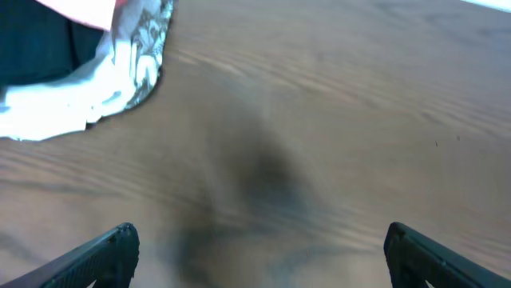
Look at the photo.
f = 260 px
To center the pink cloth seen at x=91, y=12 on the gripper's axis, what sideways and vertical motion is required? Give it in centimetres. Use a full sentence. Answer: For a straight-on approach to the pink cloth seen at x=91, y=12, shift the end effector 13 cm left and 8 cm up.
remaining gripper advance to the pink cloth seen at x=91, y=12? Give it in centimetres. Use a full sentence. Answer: Depth-wise, along the approach, the pink cloth seen at x=91, y=12 lies in front of the fingers by 15 cm.
